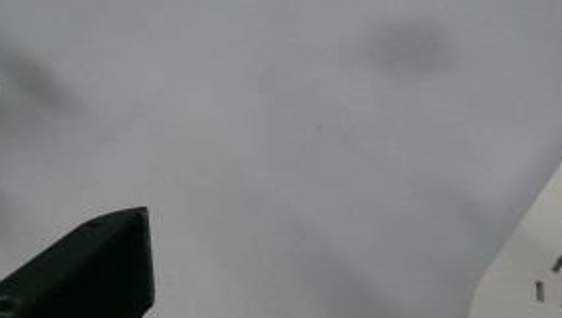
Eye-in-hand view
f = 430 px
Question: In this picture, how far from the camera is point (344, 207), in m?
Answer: About 0.231m from the camera.

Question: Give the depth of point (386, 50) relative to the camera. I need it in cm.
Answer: About 29.2cm.

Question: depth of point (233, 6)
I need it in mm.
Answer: That's 356mm.

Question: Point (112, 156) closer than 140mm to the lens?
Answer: Nope

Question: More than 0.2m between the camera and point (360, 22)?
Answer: Yep

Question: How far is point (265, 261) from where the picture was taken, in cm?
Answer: Point (265, 261) sits about 22.3cm away.

